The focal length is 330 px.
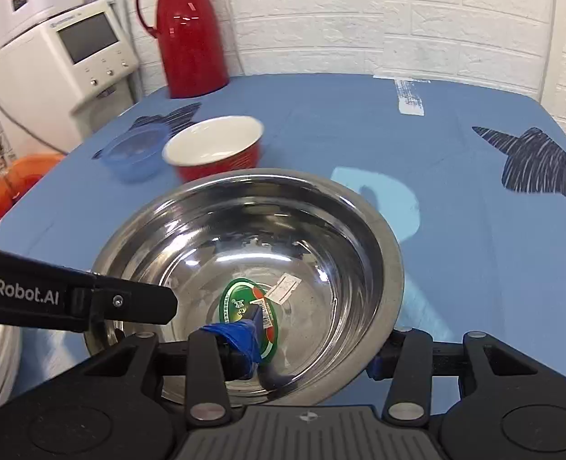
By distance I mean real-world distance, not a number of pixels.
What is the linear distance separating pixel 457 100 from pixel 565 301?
16.89 inches

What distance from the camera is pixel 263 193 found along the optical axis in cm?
17.9

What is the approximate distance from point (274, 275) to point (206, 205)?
53mm

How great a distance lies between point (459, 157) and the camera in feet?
1.22

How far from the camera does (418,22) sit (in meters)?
0.53

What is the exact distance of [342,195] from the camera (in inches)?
6.08

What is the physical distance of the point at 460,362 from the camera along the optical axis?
0.08 m

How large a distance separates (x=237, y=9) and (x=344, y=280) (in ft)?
2.29

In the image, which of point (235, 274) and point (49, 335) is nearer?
point (235, 274)

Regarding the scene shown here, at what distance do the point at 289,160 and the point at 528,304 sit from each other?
30.4 cm

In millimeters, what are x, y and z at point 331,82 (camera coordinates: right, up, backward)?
(90, 289, -615)

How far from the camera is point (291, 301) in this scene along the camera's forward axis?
16.4 centimetres

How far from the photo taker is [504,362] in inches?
2.62

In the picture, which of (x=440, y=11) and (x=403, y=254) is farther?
(x=440, y=11)

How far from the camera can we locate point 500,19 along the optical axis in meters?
0.46

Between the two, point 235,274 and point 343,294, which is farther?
point 235,274

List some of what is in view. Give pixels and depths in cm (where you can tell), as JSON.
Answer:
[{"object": "blue table", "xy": [492, 252], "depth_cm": 25.7}, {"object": "steel bowl", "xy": [247, 252], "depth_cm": 18.6}, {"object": "white appliance", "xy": [70, 57], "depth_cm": 56.4}, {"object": "red jug", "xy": [190, 30], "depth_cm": 58.2}, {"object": "clear blue bowl", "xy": [135, 155]}, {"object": "orange basin", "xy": [11, 189]}]

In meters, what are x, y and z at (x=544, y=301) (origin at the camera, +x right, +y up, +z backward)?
(0.210, -0.059, -0.210)
